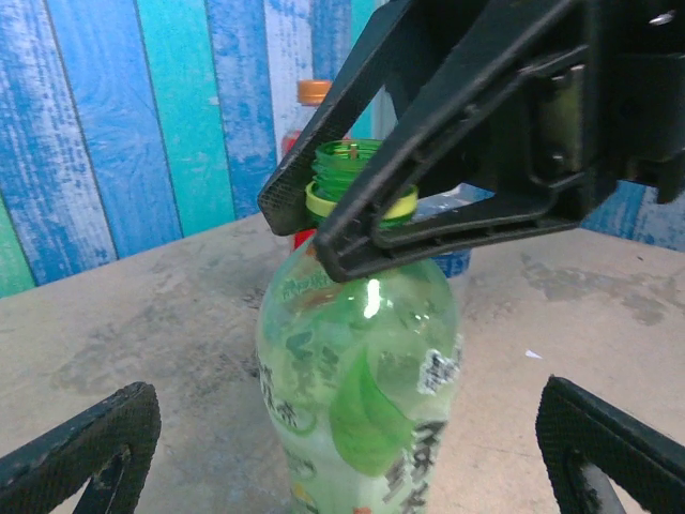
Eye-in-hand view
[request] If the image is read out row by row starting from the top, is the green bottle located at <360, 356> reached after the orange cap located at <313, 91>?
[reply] yes
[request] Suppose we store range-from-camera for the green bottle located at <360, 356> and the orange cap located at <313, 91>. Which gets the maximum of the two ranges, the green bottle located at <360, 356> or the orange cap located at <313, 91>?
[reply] the orange cap
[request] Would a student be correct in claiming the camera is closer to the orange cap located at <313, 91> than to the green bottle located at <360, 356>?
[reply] no
